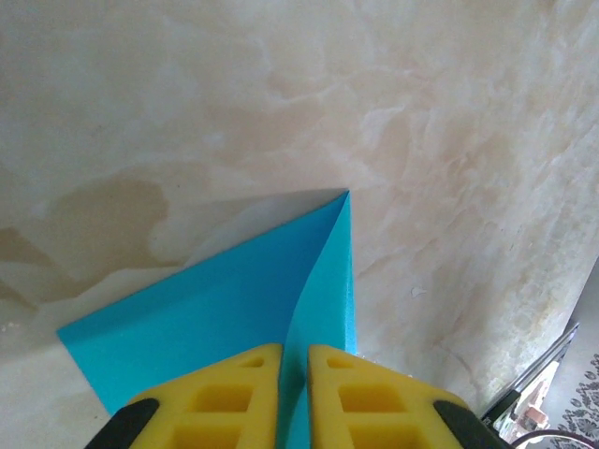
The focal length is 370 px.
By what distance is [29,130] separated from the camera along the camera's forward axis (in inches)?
2.76

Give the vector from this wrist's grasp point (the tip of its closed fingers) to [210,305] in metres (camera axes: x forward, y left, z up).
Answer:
(0.015, 0.025, 0.011)

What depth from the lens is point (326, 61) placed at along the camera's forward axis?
0.106 meters

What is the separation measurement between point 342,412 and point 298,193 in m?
0.072

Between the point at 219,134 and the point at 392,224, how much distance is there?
9.1 cm

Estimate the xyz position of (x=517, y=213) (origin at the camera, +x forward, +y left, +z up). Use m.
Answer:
(0.245, -0.150, 0.009)

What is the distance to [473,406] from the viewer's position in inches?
14.34

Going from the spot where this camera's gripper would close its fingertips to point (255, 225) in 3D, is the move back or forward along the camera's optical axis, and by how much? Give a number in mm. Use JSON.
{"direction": "forward", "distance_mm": 19}

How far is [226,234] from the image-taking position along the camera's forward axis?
10.7cm

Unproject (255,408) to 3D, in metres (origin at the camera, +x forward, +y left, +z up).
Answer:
(0.062, 0.006, -0.031)

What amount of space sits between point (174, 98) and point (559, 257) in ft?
1.322

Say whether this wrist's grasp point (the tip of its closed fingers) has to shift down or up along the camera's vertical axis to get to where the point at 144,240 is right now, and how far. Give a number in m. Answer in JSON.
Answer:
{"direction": "up", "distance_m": 0.031}

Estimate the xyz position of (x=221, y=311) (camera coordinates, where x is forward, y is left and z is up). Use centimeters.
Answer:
(11.2, 2.2, -2.5)

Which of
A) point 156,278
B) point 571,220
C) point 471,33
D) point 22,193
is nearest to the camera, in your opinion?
point 22,193

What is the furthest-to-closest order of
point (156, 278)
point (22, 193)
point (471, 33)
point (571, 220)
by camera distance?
point (571, 220)
point (471, 33)
point (156, 278)
point (22, 193)

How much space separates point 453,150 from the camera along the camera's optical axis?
0.166 metres

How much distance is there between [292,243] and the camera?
0.121 m

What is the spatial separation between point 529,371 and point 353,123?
0.517 meters

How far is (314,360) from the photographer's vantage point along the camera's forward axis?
8.0 cm

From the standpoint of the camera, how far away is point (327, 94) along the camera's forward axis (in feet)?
0.364

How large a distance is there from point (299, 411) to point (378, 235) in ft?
0.283

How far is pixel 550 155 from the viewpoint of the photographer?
0.245 meters

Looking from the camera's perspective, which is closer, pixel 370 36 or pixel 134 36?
pixel 134 36

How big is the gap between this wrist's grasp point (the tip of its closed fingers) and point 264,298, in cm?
3.0

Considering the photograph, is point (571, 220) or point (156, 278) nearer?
point (156, 278)

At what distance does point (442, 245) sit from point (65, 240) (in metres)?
0.172
